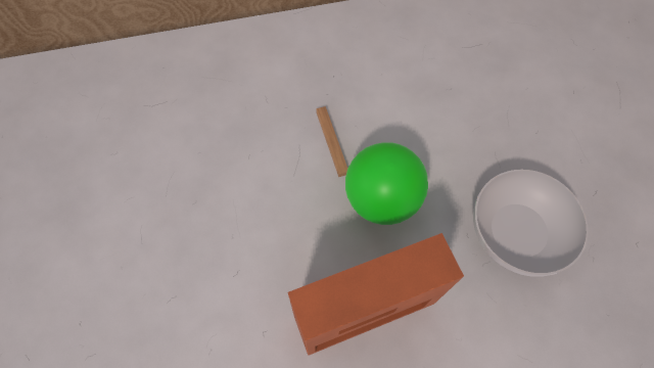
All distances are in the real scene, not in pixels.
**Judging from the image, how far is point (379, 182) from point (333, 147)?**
9 cm

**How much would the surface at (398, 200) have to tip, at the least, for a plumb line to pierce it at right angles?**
49 deg

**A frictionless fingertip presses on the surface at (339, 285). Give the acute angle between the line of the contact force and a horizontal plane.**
90 deg

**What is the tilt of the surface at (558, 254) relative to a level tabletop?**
38 deg

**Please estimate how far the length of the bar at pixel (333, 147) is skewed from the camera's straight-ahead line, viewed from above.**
19 deg

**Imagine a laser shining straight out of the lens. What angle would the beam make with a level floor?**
65 deg

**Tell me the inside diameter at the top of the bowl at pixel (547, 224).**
9 cm

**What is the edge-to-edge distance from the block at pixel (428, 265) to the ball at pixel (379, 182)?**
3 cm

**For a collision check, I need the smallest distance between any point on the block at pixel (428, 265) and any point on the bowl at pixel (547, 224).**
5 cm

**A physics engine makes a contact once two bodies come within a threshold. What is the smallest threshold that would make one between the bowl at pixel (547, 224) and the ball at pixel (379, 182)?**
4 cm

